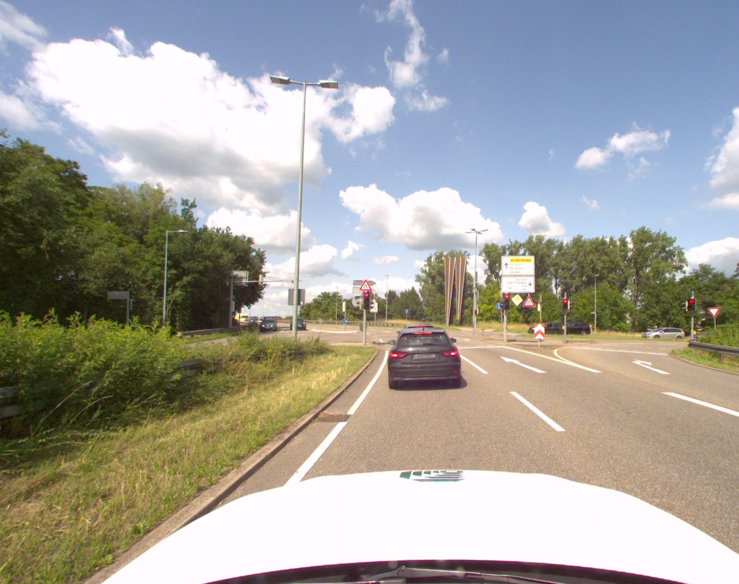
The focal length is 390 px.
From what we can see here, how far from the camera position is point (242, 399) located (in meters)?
6.95

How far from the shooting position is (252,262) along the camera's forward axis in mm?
51966

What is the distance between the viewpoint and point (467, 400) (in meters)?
7.19

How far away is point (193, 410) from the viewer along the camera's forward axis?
5.98m

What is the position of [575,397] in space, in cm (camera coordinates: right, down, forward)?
(410, 205, 710)

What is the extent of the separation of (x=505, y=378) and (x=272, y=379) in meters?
5.82

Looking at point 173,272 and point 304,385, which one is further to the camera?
point 173,272

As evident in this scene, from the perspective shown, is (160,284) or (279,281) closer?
(160,284)

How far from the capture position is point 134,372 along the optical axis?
5.67 m

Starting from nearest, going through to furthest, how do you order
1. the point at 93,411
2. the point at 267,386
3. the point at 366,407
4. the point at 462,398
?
the point at 93,411 → the point at 366,407 → the point at 462,398 → the point at 267,386

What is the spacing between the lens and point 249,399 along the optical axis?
7132 millimetres

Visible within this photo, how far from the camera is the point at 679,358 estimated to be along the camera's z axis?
15895mm

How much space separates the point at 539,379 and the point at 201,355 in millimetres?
7827

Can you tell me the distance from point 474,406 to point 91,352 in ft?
18.1

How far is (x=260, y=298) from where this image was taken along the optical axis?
212ft

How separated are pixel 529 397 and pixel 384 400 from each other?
2.91m

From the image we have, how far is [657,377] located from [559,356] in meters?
5.36

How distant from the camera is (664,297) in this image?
231ft

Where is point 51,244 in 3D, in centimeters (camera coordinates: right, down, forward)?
(-1414, -199, 2029)

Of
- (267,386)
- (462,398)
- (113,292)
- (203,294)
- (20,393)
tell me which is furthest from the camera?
(203,294)

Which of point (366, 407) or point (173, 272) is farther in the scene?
point (173, 272)

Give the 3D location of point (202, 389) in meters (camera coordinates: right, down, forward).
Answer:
(-2.59, 1.55, 6.54)

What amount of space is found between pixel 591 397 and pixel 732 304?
8644 centimetres
